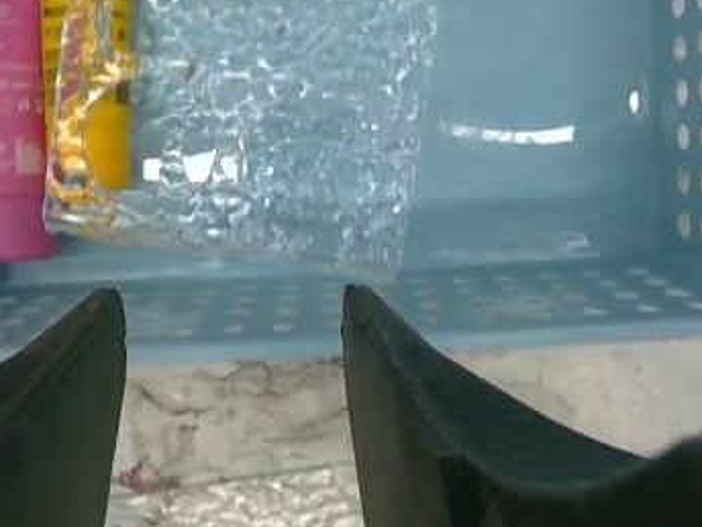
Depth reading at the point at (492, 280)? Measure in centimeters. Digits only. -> 28.0
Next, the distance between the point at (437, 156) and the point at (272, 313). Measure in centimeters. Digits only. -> 9.1
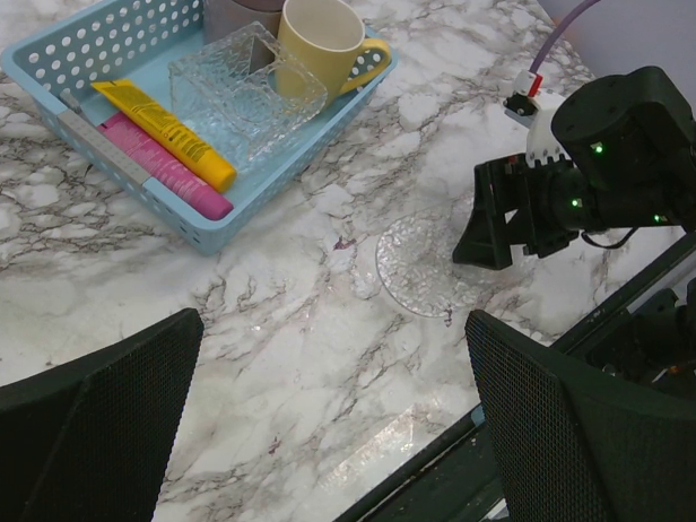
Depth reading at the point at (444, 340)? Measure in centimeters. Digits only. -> 45.7
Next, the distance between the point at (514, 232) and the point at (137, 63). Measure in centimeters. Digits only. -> 41.2
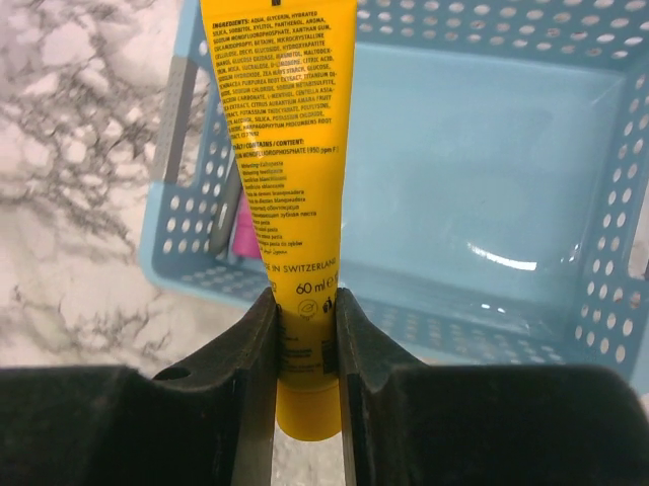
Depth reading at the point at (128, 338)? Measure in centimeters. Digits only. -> 35.3
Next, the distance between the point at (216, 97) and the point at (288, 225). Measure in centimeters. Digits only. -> 20.4
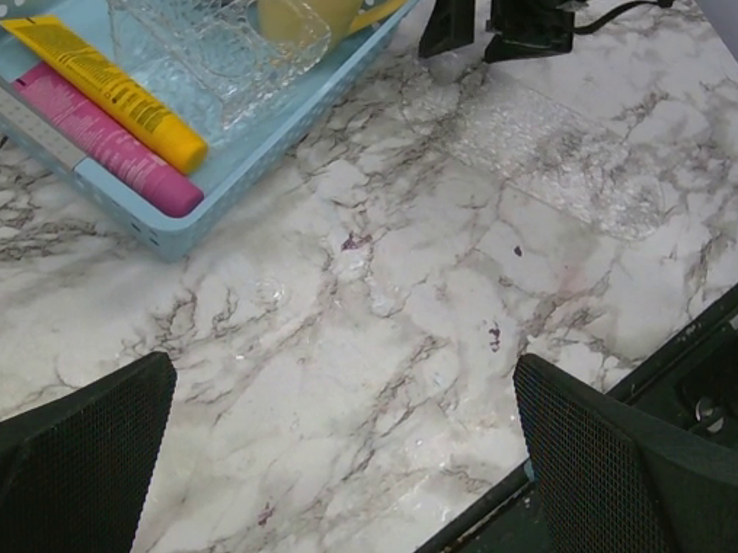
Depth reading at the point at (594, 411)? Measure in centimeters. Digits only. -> 10.0
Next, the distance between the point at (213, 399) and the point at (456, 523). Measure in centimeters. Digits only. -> 18.9
